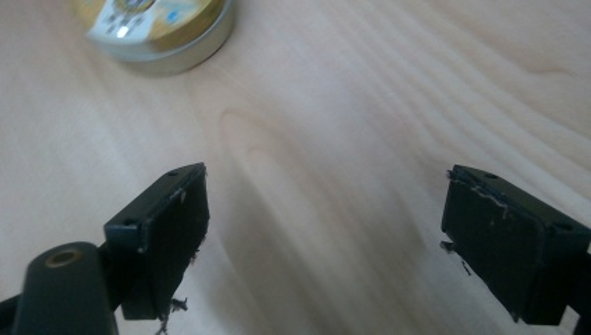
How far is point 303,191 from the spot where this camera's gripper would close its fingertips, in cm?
1.1

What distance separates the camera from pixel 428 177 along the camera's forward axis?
0.397 ft

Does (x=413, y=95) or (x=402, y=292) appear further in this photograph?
(x=413, y=95)

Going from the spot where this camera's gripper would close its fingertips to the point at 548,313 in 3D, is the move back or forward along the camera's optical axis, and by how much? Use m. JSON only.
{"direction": "back", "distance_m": 0.047}

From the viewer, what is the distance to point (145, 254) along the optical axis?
0.063 m

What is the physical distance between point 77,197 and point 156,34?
7.6cm

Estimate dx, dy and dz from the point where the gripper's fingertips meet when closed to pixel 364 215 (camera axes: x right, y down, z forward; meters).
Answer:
(0.018, 0.010, 0.006)

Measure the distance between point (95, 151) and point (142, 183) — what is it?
28mm

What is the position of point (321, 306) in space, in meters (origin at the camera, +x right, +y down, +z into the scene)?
(0.010, 0.050, 0.109)

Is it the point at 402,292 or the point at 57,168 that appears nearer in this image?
the point at 402,292

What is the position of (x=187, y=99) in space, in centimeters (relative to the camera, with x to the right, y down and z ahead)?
(-4.9, -3.1, 13.7)

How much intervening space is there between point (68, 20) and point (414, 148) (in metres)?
0.183

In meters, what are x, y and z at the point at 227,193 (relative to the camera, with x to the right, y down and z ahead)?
(-0.027, 0.010, 0.124)

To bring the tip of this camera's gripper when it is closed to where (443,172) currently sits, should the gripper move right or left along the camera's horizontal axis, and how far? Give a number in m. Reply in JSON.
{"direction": "right", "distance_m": 0.051}

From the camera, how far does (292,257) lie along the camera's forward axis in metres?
0.115

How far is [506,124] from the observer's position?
12.6 centimetres

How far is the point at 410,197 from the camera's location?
119 mm

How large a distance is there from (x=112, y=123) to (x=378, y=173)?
0.119m

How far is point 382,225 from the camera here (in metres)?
0.117

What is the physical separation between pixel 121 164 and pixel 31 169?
0.041m

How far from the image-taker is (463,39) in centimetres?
13.9

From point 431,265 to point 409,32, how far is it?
0.105 metres

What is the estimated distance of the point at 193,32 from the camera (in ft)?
0.418

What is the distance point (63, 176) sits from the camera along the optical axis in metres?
0.129
